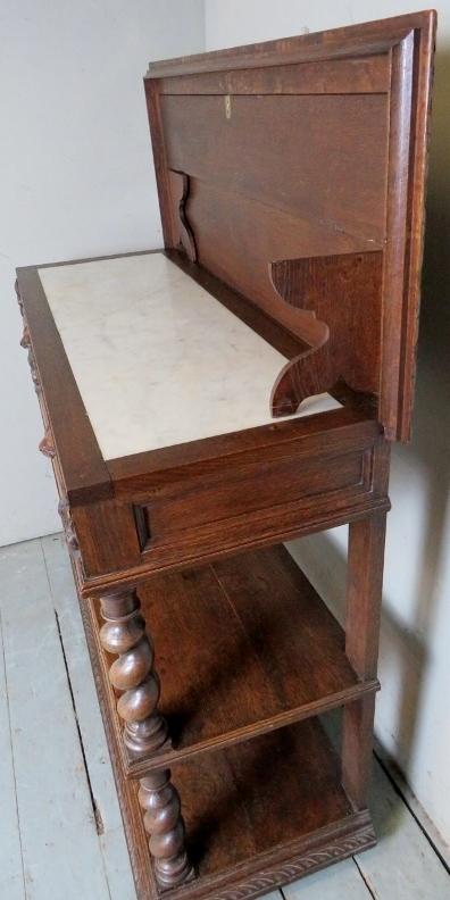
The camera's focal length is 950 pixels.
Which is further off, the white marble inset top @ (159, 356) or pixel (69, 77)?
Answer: Pixel (69, 77).
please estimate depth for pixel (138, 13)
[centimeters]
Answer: 261.5 centimeters, roughly.
